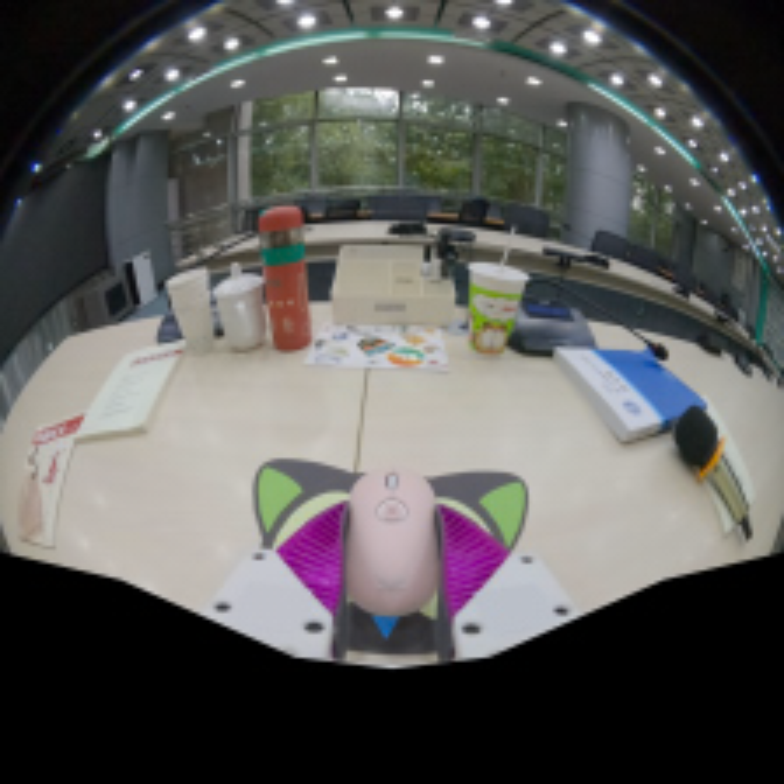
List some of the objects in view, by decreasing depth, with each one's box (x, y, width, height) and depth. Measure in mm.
- black microphone: [542, 245, 67, 25]; 1401 mm
- beige storage box: [332, 245, 123, 81]; 537 mm
- colorful sticker sheet: [304, 326, 144, 45]; 476 mm
- white paper cup: [172, 298, 42, 56]; 428 mm
- white lidded mug: [214, 262, 52, 88]; 403 mm
- white paper cup: [469, 262, 59, 95]; 386 mm
- red thermos bottle: [259, 206, 53, 144]; 358 mm
- blue and white book: [553, 346, 154, 95]; 351 mm

